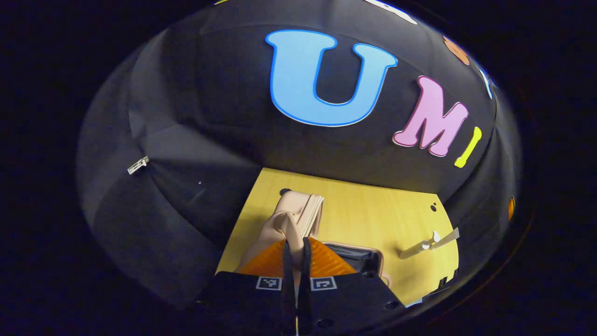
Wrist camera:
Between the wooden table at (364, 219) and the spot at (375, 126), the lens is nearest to the spot at (375, 126).
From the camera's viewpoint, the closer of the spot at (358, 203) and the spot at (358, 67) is the spot at (358, 67).
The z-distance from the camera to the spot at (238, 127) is 43.3 cm.
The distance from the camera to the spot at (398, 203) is 63.6 cm.
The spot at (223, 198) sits 64.1 cm from the camera.
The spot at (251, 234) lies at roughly 44.9 cm from the camera.
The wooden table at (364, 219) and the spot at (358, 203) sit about 9.2 cm from each other.
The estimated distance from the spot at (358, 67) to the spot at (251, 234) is 63.5 cm.
